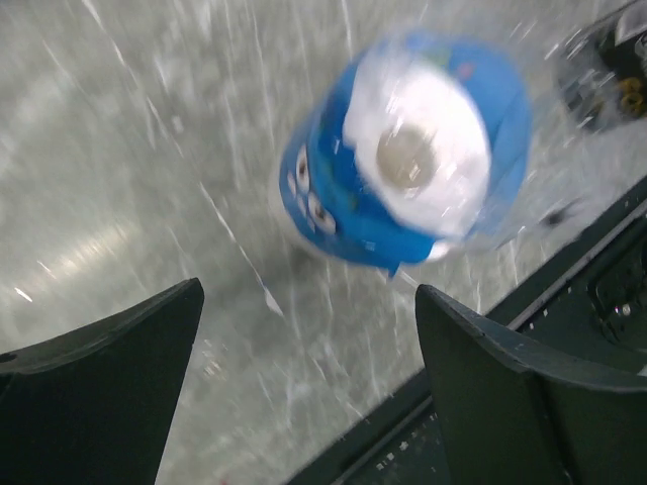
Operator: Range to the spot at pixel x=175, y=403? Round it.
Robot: 0.13 m
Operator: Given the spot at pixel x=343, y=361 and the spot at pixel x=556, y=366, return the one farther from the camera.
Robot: the spot at pixel x=343, y=361
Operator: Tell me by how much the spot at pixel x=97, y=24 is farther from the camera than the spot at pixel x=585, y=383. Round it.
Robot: 0.19 m
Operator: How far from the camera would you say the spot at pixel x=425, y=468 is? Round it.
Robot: 0.32 m
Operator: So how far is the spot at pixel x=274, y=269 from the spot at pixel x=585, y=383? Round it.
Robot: 0.24 m
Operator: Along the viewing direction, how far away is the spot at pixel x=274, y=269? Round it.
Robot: 0.29 m
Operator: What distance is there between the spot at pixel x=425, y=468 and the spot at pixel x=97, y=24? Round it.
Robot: 0.40 m
